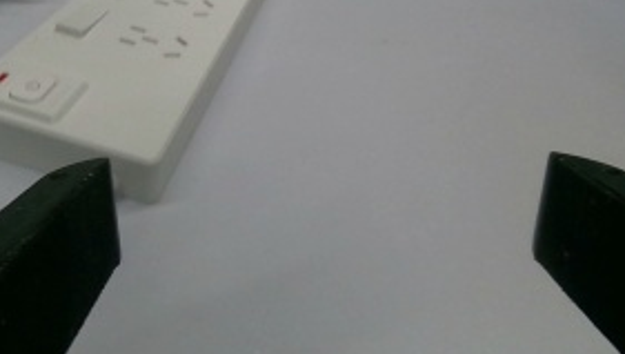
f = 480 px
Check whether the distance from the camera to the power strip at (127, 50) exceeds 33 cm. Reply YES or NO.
NO
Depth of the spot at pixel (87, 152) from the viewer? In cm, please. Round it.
Its depth is about 18 cm.
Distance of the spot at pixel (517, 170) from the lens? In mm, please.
The camera is 278 mm from the spot at pixel (517, 170).
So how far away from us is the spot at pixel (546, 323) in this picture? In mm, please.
It's roughly 212 mm from the lens.
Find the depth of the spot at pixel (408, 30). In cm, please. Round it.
36 cm, roughly.
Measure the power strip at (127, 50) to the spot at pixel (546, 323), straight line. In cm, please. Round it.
Straight line: 22 cm.
